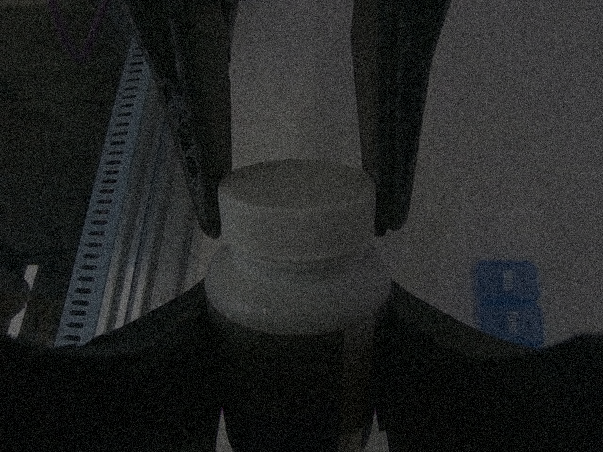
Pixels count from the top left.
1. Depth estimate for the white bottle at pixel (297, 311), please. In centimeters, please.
8.3
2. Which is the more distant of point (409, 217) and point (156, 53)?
point (409, 217)
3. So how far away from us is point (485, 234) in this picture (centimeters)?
28.3
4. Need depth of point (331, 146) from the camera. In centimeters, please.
32.9
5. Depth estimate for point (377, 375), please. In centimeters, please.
10.2
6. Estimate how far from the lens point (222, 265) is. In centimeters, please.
9.3
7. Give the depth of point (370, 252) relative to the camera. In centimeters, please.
9.4
